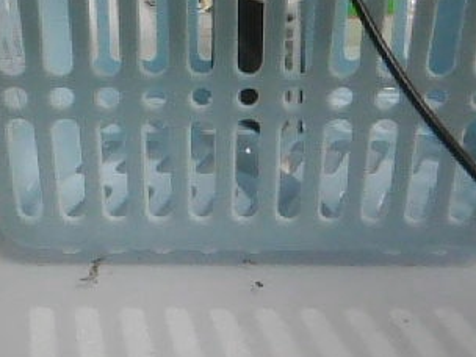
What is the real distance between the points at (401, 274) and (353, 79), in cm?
10.5
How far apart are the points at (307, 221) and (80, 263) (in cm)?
10.8
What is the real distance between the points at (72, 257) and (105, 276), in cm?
2.2
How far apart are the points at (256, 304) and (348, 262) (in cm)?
5.3
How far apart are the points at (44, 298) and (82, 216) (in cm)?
3.9
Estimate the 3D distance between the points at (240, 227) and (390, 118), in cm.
8.4
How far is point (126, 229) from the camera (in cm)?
34.6
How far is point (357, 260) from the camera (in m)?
0.361
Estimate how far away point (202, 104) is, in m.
0.317
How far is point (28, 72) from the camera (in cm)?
31.0
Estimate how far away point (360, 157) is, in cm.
32.6
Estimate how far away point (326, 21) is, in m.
0.296
